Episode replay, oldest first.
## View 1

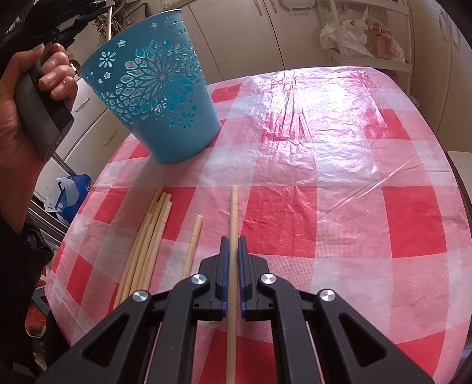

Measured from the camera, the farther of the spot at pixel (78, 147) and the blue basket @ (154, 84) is the spot at pixel (78, 147).
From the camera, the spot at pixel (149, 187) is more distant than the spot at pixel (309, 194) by 0.07 m.
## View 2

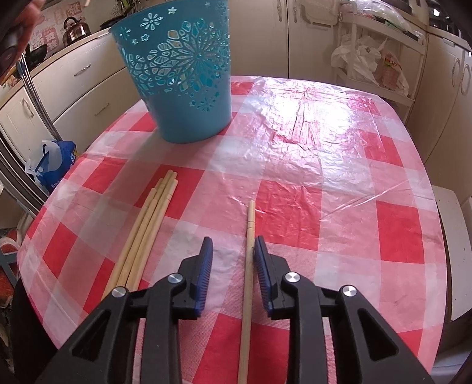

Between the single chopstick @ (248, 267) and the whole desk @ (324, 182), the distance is 0.10 m.
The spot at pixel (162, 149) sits 0.21 m from the camera.
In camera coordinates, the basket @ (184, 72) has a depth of 0.14 m.
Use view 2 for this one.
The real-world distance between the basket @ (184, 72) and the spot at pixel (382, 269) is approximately 0.23 m.
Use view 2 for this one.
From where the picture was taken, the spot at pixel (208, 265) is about 0.10 m away.
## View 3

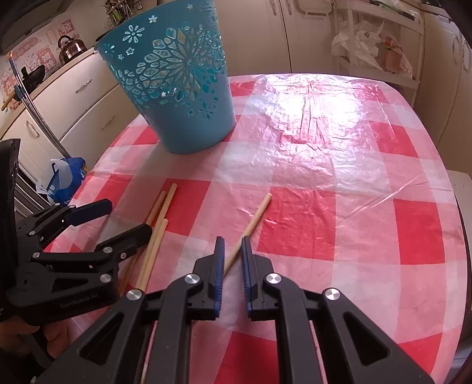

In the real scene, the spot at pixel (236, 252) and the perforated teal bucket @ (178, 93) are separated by 0.14 m, point to point.
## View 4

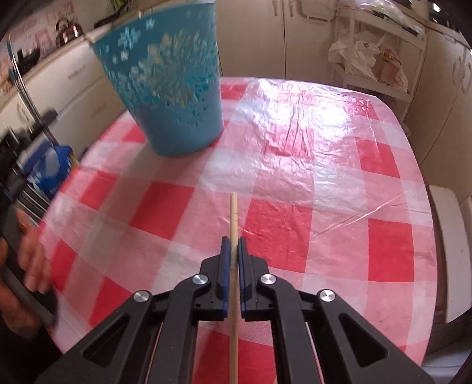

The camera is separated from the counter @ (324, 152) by 0.19 m.
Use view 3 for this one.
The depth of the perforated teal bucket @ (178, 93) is 0.14 m.
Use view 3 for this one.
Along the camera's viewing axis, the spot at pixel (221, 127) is 0.20 m out.
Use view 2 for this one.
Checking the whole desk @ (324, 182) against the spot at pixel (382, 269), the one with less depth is the spot at pixel (382, 269).
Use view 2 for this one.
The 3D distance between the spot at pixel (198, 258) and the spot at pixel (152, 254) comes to 0.06 m.
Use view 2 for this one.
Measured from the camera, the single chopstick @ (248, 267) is 0.12 m away.
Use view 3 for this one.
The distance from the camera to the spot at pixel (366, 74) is 0.49 m.
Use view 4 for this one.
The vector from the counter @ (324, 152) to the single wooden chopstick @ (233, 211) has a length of 0.12 m.
